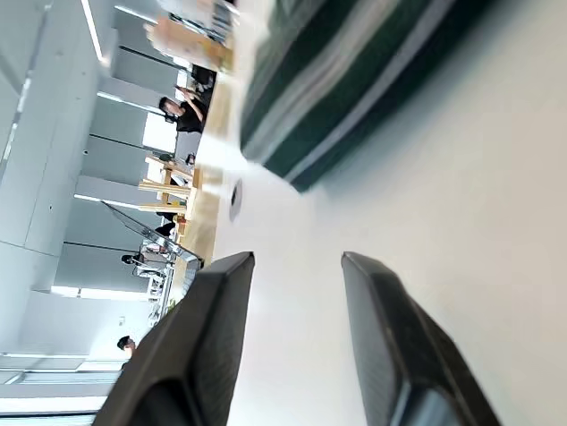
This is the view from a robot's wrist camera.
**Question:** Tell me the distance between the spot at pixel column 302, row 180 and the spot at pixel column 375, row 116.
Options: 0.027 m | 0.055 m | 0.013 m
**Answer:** 0.055 m

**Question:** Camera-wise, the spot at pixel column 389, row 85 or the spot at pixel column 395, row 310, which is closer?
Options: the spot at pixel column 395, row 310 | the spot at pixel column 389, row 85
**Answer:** the spot at pixel column 395, row 310

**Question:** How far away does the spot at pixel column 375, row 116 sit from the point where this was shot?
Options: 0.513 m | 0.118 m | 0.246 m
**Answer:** 0.118 m

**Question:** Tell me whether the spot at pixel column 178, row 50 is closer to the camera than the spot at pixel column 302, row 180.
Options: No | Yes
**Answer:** No

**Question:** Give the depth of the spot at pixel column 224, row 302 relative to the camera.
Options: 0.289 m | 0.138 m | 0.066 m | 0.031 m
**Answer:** 0.066 m

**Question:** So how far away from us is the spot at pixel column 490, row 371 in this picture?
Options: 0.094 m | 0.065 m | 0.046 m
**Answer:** 0.065 m

